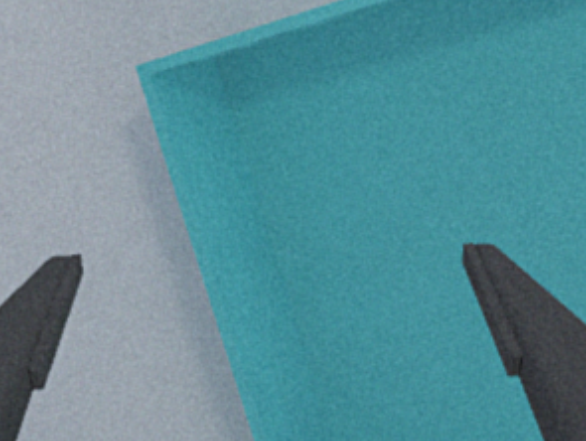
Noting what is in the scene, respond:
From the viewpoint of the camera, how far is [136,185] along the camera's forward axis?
0.46m

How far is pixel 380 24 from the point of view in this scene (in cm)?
39.4

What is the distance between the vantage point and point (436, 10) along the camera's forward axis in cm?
38.6

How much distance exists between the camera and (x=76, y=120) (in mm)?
454

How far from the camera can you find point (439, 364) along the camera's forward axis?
17.10 inches

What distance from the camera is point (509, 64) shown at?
384mm

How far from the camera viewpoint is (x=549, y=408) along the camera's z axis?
0.431ft
